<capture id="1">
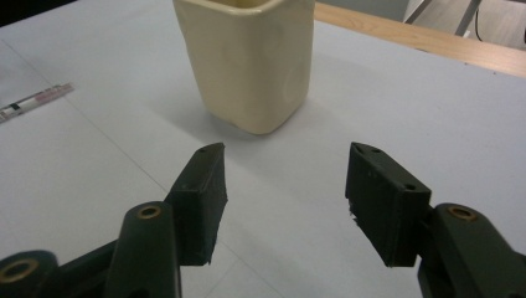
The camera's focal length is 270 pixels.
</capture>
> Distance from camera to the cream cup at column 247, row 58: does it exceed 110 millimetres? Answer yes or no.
Yes
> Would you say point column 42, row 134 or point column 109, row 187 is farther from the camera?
Point column 42, row 134
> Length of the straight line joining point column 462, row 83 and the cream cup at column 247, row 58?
220 millimetres
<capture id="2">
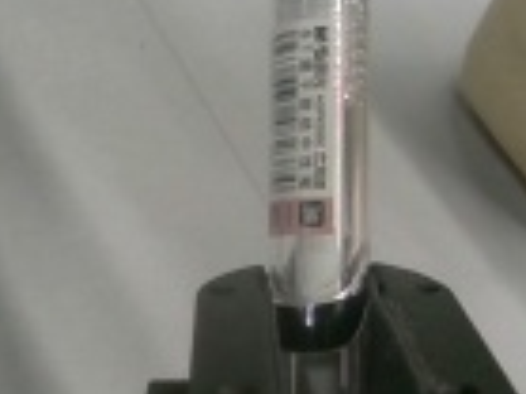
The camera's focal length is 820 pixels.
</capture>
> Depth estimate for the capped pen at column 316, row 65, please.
90 millimetres
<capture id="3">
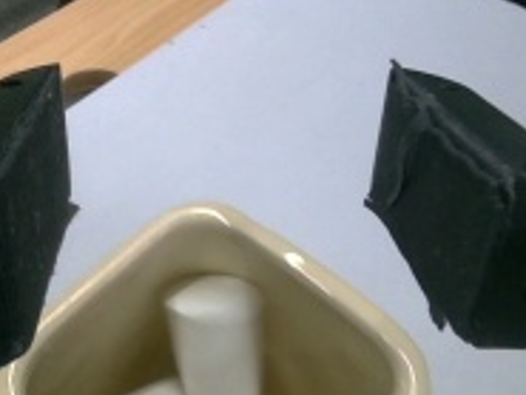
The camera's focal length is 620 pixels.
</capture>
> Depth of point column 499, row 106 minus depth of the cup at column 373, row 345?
225 millimetres
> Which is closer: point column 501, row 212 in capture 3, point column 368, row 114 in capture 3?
Point column 501, row 212 in capture 3
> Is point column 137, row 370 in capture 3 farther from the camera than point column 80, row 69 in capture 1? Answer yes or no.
No
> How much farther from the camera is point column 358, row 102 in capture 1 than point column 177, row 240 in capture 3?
90 millimetres
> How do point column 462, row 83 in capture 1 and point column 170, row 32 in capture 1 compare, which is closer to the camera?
Point column 462, row 83 in capture 1
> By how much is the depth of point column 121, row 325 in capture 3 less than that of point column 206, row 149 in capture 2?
55 millimetres
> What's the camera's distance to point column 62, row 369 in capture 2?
164 millimetres
